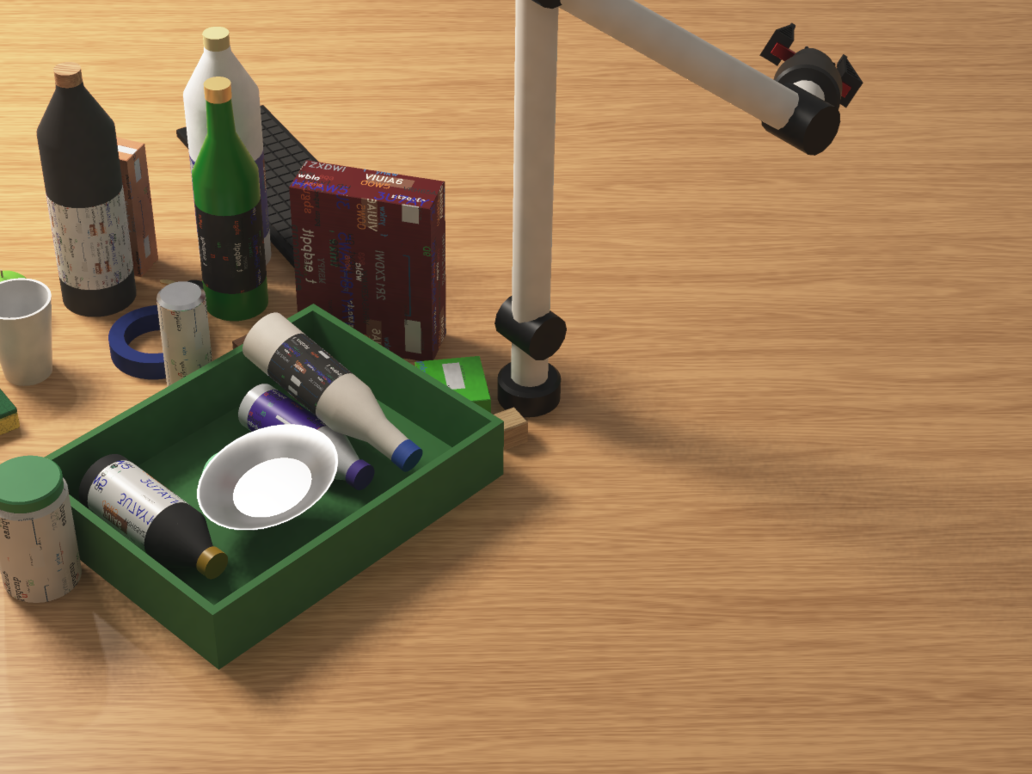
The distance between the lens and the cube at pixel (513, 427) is 216 cm.
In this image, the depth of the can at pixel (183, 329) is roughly 217 cm.
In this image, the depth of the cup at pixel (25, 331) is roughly 220 cm.
